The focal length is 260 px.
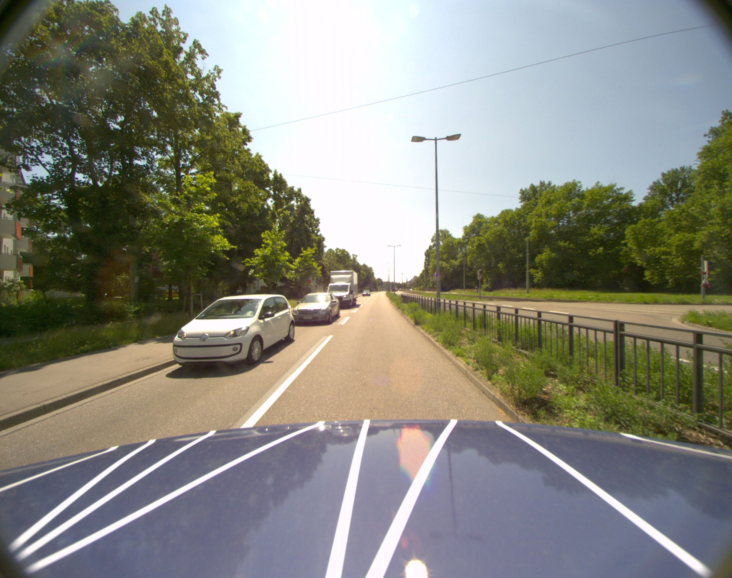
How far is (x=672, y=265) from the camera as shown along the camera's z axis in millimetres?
33154

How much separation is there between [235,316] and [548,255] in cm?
5877

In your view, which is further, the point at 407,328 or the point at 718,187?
the point at 718,187

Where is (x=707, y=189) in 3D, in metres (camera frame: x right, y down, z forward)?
(46.17, -13.89, 34.88)

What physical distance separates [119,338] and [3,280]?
2517 centimetres

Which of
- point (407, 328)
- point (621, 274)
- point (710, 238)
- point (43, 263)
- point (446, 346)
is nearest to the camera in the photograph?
point (446, 346)

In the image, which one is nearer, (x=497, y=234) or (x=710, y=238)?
(x=710, y=238)

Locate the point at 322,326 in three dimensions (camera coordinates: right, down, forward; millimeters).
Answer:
(-2036, 1587, 11634)

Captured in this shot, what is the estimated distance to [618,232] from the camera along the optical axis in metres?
45.7

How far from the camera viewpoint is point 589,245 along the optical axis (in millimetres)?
48401

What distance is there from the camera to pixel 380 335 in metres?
9.05

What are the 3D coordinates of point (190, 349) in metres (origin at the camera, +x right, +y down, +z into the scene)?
(-3.39, 1.10, 4.92)

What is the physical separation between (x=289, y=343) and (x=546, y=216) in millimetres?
66636

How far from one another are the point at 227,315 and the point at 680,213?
53.0m

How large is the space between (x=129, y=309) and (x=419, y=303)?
14.7 m

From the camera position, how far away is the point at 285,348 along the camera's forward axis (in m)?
7.43

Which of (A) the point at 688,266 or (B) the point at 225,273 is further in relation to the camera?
(A) the point at 688,266

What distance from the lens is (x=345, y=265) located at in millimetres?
67855

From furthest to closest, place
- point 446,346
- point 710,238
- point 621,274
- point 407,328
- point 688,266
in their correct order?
point 621,274, point 688,266, point 710,238, point 407,328, point 446,346

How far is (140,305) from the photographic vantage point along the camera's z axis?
13.9 meters

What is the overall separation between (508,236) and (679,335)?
7205 cm

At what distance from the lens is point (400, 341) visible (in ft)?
26.5

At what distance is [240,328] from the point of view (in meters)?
5.44
